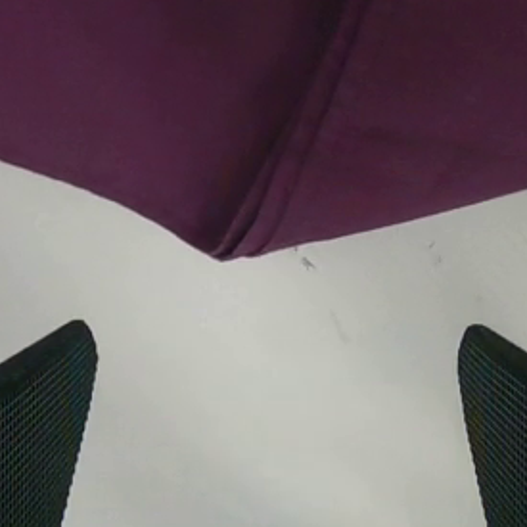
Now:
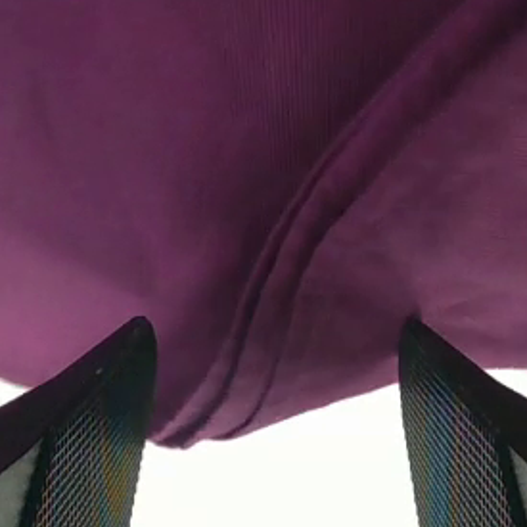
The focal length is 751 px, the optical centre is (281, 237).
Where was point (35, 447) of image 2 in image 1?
on the gripper
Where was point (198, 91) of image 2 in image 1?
out of view
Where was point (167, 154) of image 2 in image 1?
[271, 23]
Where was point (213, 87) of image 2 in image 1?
out of view
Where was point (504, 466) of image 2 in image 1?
on the gripper
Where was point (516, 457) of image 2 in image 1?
on the gripper
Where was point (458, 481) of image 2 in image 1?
on the gripper
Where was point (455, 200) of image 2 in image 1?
[447, 57]
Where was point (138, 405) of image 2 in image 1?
on the gripper
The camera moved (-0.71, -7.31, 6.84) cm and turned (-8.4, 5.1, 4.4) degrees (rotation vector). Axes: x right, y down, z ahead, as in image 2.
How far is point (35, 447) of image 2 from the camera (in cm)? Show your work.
Same point in image 1: it moves with the camera, so can't triangulate
Estimated depth ≈ 8.5 cm
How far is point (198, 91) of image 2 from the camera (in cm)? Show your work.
Same point in image 1: out of view, so can't triangulate
Estimated depth ≈ 11.6 cm
